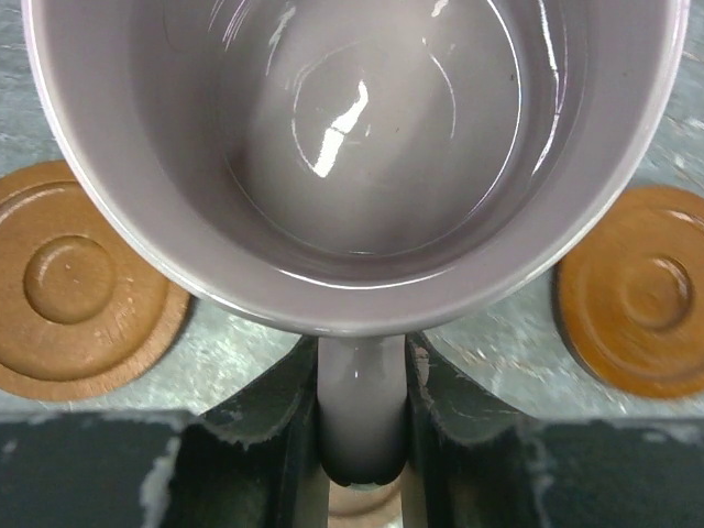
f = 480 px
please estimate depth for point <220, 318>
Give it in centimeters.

Its depth is about 23.0 centimeters.

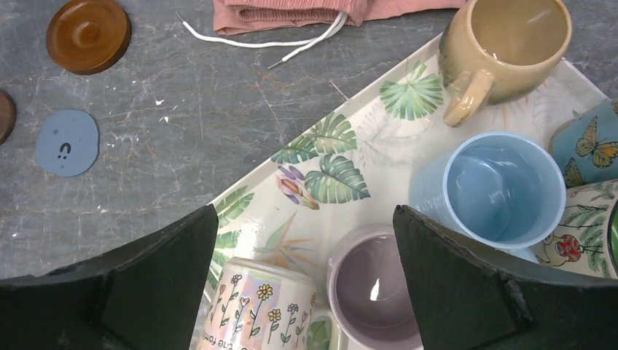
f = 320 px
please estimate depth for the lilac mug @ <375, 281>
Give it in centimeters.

Its depth is about 31.3 centimeters.

